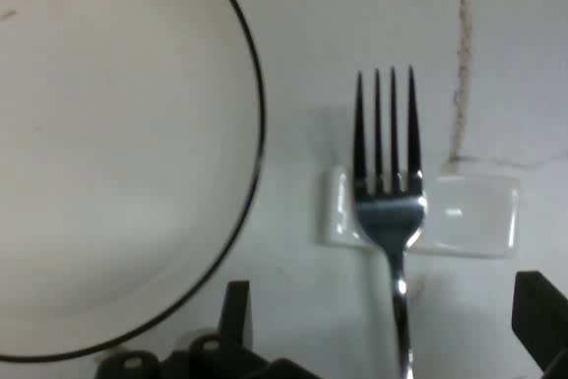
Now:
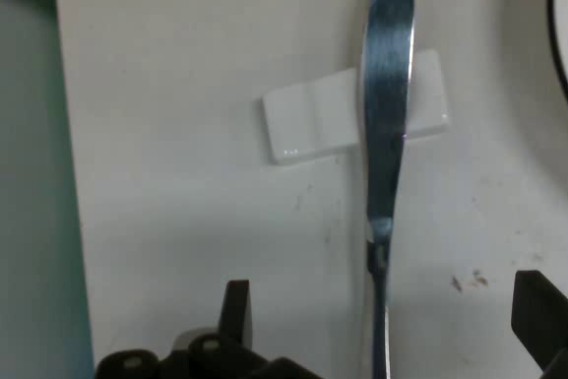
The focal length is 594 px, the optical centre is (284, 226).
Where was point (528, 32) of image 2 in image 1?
out of view
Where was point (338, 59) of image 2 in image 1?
out of view
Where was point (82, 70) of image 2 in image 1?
out of view
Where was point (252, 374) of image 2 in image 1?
on the gripper
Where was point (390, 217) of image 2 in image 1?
out of view
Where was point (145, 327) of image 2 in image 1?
out of view
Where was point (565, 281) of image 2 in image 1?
out of view
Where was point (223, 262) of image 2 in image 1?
out of view
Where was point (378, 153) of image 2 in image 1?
out of view
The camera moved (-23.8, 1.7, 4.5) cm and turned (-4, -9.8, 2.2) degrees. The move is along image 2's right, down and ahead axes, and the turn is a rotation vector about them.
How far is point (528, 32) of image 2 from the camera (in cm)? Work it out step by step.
In image 1: out of view, so can't triangulate
Estimated depth ≈ 24.3 cm
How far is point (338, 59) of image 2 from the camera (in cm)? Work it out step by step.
In image 1: out of view, so can't triangulate
Estimated depth ≈ 26.0 cm
